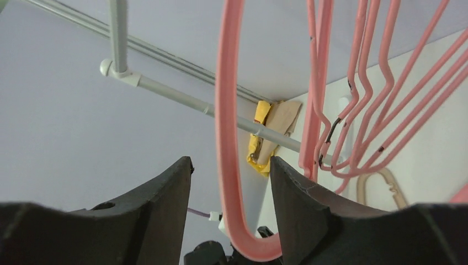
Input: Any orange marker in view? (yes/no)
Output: no
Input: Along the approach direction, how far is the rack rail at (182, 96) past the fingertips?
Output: approximately 24.6 cm
